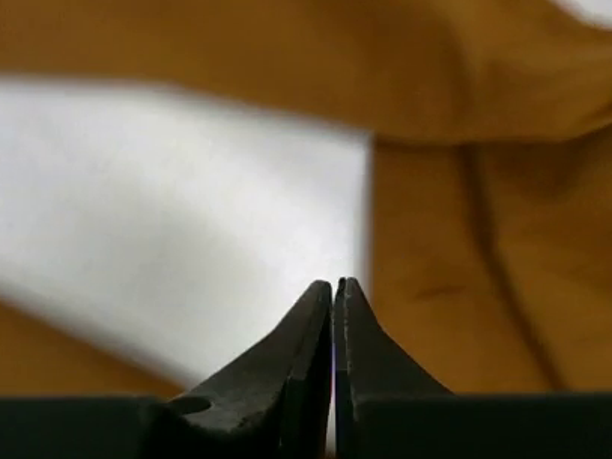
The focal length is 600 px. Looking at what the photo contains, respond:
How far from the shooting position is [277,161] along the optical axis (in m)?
0.267

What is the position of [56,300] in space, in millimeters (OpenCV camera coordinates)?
(-111, 32, 276)

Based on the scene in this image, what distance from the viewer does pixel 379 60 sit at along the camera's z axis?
0.834ft

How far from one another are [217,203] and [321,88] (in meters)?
0.069

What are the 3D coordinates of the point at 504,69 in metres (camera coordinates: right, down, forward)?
(0.083, -0.067, 0.242)

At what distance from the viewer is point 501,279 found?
26.3cm

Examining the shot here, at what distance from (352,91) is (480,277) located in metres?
0.101

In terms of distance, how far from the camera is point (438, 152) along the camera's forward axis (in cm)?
26.2

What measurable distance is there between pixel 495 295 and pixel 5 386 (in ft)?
0.725

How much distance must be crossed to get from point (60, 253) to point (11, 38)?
9.5cm

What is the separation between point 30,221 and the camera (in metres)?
0.272

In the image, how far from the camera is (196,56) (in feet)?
0.855

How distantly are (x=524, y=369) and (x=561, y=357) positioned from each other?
0.018 m

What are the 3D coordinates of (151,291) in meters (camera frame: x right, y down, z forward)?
(-0.069, 0.028, 0.274)

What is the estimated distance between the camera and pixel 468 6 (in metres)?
0.245

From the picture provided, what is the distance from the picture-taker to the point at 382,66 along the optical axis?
25.5 centimetres

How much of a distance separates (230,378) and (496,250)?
0.197 m

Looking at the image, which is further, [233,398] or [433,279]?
[433,279]

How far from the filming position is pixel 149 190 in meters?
0.269

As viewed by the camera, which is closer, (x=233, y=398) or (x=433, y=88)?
(x=233, y=398)

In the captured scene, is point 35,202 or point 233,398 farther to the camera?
point 35,202
